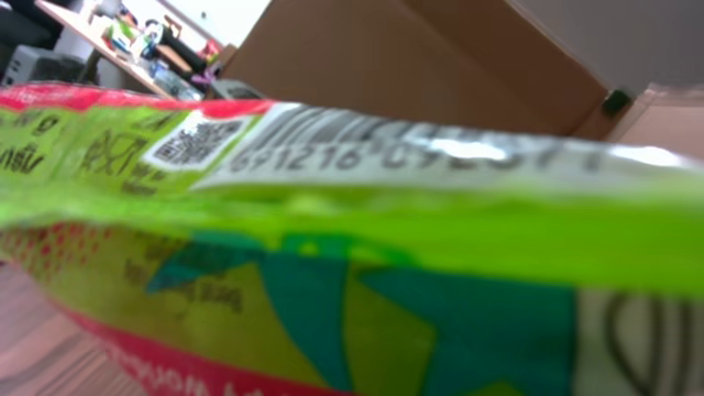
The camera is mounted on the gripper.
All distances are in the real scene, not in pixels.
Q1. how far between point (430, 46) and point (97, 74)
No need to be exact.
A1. ~2007 mm.

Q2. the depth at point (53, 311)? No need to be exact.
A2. ~357 mm.

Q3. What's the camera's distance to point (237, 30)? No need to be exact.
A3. ~2125 mm.

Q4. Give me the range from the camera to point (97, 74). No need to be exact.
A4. ~1969 mm.

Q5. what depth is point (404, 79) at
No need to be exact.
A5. ~800 mm.

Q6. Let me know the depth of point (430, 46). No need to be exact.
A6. ~785 mm.

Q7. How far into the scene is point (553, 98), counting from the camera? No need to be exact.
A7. ~808 mm.

